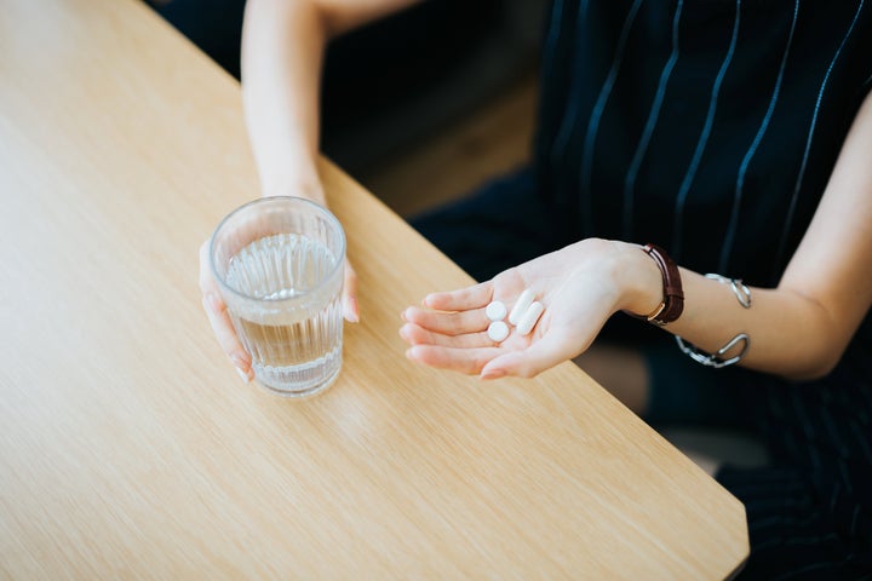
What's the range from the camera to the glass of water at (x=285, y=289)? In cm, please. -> roughly 66.9 cm
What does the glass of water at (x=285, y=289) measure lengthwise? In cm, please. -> roughly 11.6 cm
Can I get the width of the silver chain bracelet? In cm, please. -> roughly 6.2 cm
